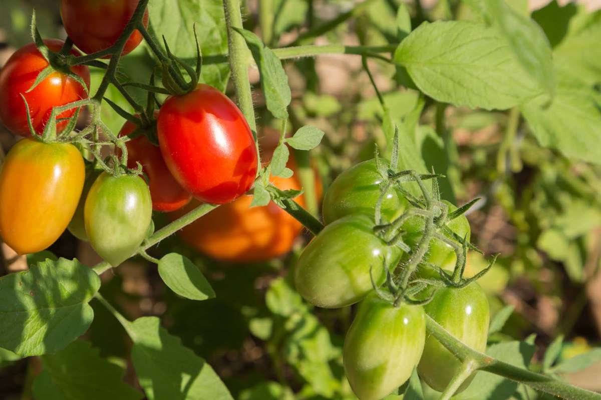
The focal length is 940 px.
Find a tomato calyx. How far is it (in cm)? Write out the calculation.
Position in the image: (176, 73)
Endpoints: (169, 93), (195, 24)
Span in the image = √((195 - 169)² + (93 - 24)²) = 74 px
True span ≈ 2.8 cm
Depth = focal length × true span / span in the image = 940 × 2.8 / 74 = 35.6 cm
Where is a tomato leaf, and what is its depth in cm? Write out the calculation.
Position in the image: (465, 65)
Endpoints: (401, 42), (540, 92)
Span in the image = √((540 - 401)² + (92 - 42)²) = 148 px
True span ≈ 6.7 cm
Depth = focal length × true span / span in the image = 940 × 6.7 / 148 = 42.6 cm
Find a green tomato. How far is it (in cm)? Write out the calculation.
Position in the image: (459, 324)
Endpoints: (433, 388), (474, 282)
Span in the image = √((474 - 433)² + (388 - 282)²) = 114 px
True span ≈ 4.5 cm
Depth = focal length × true span / span in the image = 940 × 4.5 / 114 = 37.1 cm
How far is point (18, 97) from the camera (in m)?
0.377
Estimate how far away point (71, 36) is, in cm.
38.1
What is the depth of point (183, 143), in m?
0.365
